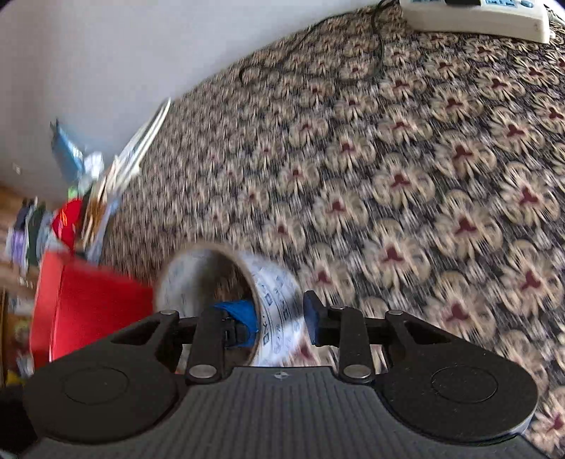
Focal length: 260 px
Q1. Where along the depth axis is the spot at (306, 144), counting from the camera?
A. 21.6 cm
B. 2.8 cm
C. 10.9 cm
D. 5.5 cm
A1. A

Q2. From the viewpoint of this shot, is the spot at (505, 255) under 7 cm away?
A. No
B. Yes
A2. A

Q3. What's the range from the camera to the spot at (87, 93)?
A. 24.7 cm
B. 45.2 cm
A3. B

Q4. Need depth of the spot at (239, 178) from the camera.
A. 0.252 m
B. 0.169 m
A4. A

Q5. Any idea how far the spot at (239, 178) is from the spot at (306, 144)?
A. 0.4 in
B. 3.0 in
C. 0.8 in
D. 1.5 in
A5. B

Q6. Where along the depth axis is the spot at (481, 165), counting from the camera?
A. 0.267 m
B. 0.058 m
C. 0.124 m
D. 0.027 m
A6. C

